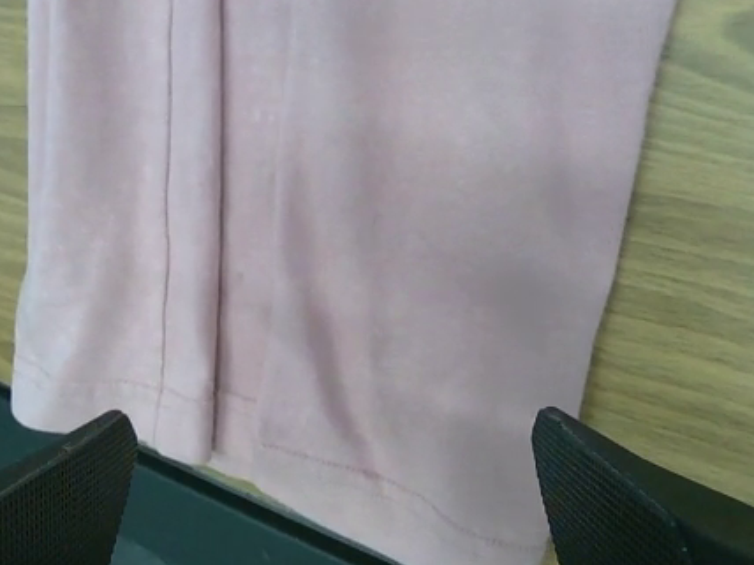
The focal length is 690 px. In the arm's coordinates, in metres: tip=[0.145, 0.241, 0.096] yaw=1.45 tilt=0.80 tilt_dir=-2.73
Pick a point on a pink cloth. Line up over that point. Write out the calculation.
Pink cloth: at (339, 138)
Spot straight below the gripper: (459, 350)
Gap right in the image ≈ -0.041 m
Gap up in the image ≈ 0.067 m
Image right, in the arm's axes = (cos(yaw), sin(yaw)) = (cos(1.45), sin(1.45)) = (0.121, 0.993)
Image up, in the arm's axes = (-sin(yaw), cos(yaw)) = (-0.993, 0.121)
Move = gap right × image right + gap up × image up = -0.041 × (0.121, 0.993) + 0.067 × (-0.993, 0.121) = (-0.071, -0.033) m
New position = tip + move = (0.145, 0.241) + (-0.071, -0.033) = (0.074, 0.208) m
Length of the move = √((-0.071)² + (-0.033)²) = 0.078 m
Lined up before the move (within 0.02 m)? 0.078 ≥ 0.02, so no
